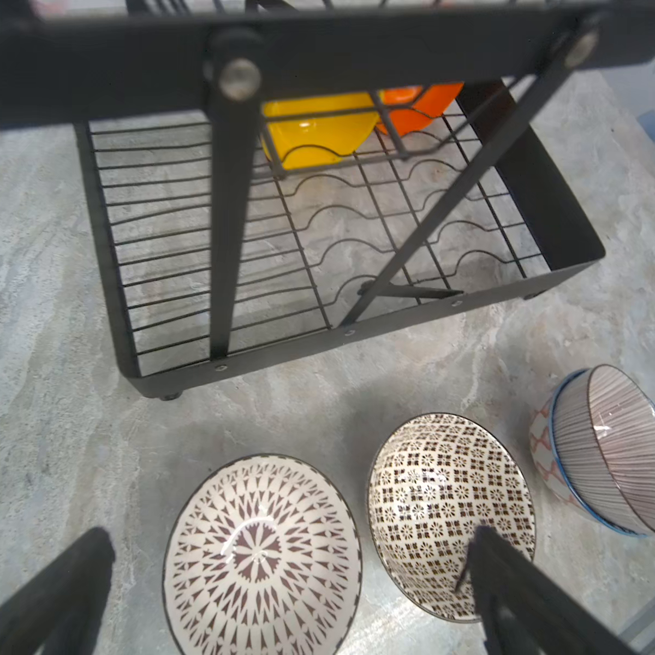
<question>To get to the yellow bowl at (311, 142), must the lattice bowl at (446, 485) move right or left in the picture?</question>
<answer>left</answer>
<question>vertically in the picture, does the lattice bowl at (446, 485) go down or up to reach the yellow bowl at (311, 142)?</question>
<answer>up</answer>
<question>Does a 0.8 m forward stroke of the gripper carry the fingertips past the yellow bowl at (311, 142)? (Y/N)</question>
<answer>Y</answer>
